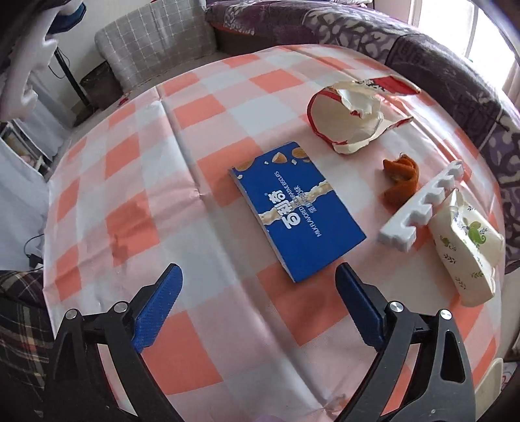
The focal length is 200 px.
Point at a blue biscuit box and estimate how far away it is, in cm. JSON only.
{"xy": [309, 227], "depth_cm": 12.8}
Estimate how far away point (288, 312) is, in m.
0.114
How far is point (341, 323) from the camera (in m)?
0.107
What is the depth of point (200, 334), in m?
0.111
